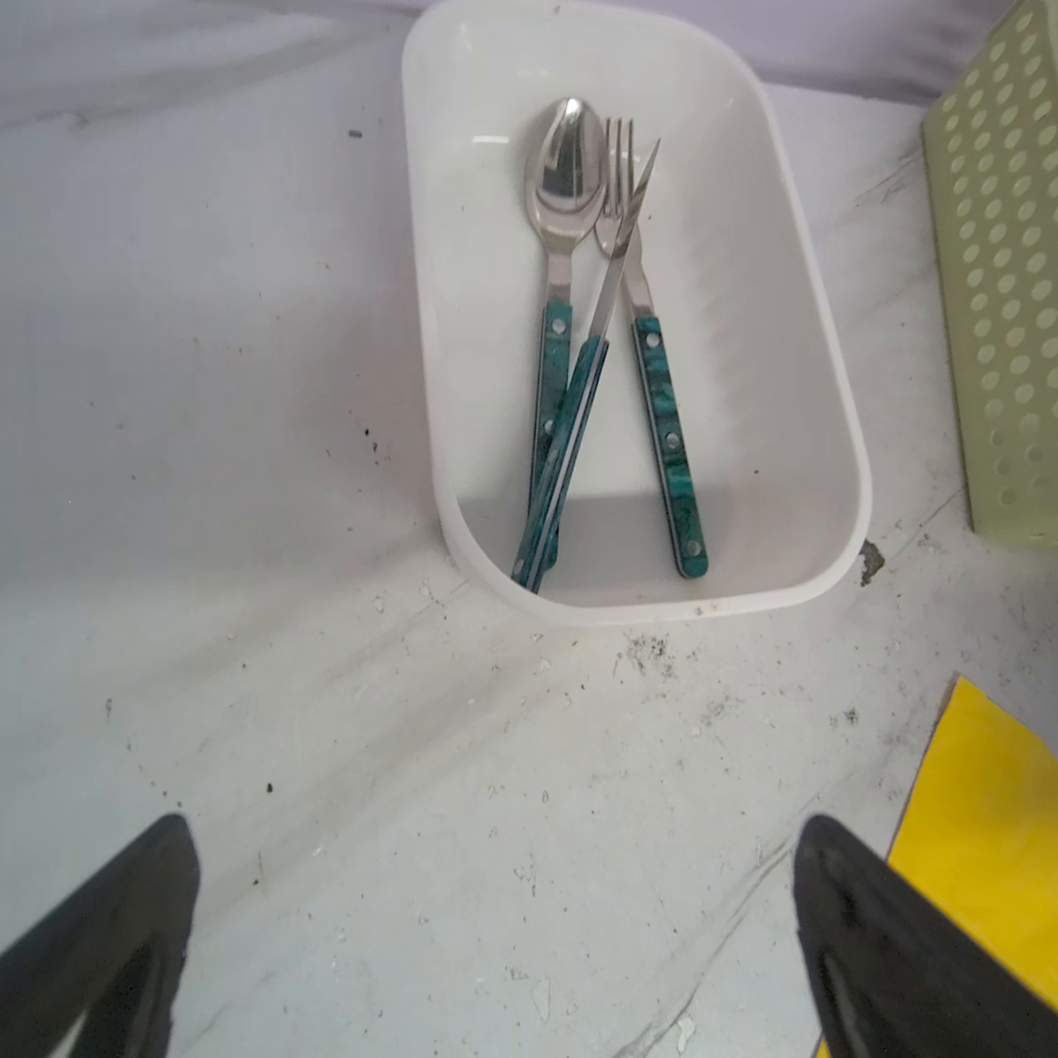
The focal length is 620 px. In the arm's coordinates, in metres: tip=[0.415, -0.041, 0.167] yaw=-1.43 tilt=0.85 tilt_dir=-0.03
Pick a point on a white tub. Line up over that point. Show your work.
White tub: pixel (818, 343)
Going straight down, the gripper lands at: (420, 799)
Error right in the picture ≈ 0.153 m
Error up in the picture ≈ 0.163 m
Picture right, in the arm's axes = (cos(yaw), sin(yaw)) = (cos(-1.43), sin(-1.43)) = (0.140, -0.990)
Picture up, in the arm's axes = (-sin(yaw), cos(yaw)) = (0.990, 0.140)
Move = error right × picture right + error up × picture up = 0.153 × (0.140, -0.990) + 0.163 × (0.990, 0.140) = (0.183, -0.129) m
Target = tip + move = (0.415, -0.041) + (0.183, -0.129) = (0.598, -0.170) m
Distance to move = √(0.183² + (-0.129)²) = 0.224 m
Lined up already (within 0.02 m)? 0.224 ≥ 0.02, so no
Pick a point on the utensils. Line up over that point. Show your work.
Utensils: pixel (600, 343)
Going straight down, the gripper lands at: (420, 799)
Error right in the picture ≈ 0.070 m
Error up in the picture ≈ 0.173 m
Picture right, in the arm's axes = (cos(yaw), sin(yaw)) = (cos(-1.43), sin(-1.43)) = (0.140, -0.990)
Picture up, in the arm's axes = (-sin(yaw), cos(yaw)) = (0.990, 0.140)
Move = error right × picture right + error up × picture up = 0.070 × (0.140, -0.990) + 0.173 × (0.990, 0.140) = (0.181, -0.045) m
Target = tip + move = (0.415, -0.041) + (0.181, -0.045) = (0.596, -0.086) m
Distance to move = √(0.181² + (-0.045)²) = 0.187 m
Lined up already (within 0.02 m)? 0.187 ≥ 0.02, so no
